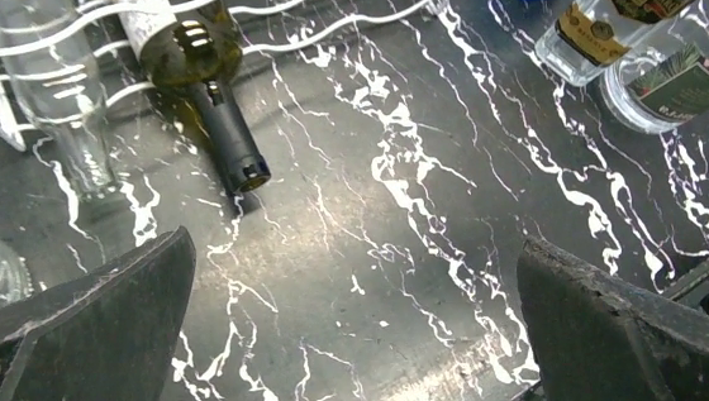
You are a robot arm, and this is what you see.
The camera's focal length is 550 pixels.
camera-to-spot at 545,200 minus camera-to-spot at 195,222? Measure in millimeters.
67 millimeters
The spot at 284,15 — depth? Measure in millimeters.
472 millimeters
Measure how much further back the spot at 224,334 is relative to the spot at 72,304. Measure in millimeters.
298 millimeters
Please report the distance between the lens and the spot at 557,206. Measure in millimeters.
476 millimeters
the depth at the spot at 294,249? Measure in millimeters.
417 millimeters
